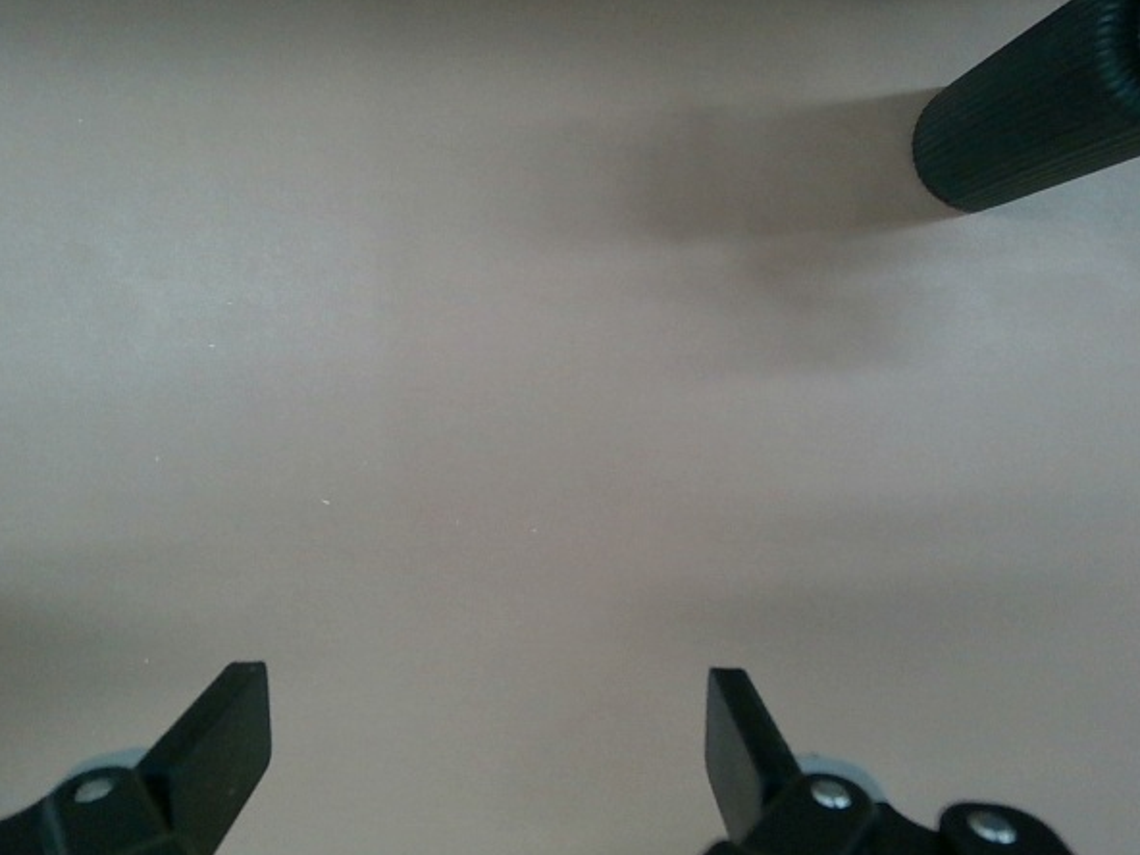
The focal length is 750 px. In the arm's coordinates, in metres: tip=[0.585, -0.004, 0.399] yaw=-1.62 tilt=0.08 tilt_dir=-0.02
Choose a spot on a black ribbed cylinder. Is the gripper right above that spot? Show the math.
Black ribbed cylinder: pixel (1060, 104)
Spot straight below the gripper: (526, 475)
Gap right in the image ≈ 0.297 m
Gap up in the image ≈ 0.218 m
Image right, in the arm's axes = (cos(yaw), sin(yaw)) = (cos(-1.62), sin(-1.62)) = (-0.049, -0.999)
Image up, in the arm's axes = (-sin(yaw), cos(yaw)) = (0.999, -0.049)
Move = gap right × image right + gap up × image up = 0.297 × (-0.049, -0.999) + 0.218 × (0.999, -0.049) = (0.203, -0.307) m
New position = tip + move = (0.585, -0.004) + (0.203, -0.307) = (0.788, -0.311) m
Length of the move = √(0.203² + (-0.307)²) = 0.368 m
Lined up (within 0.02 m)? 0.368 ≥ 0.02, so no
